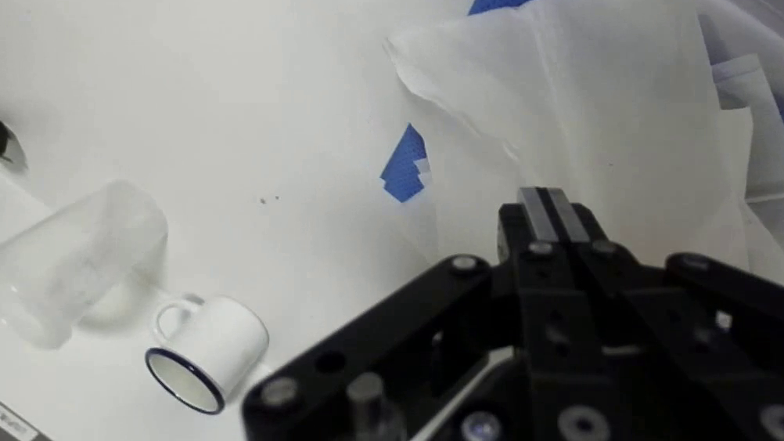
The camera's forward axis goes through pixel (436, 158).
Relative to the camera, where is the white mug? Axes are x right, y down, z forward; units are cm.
(-21.3, 18.1, 51.3)
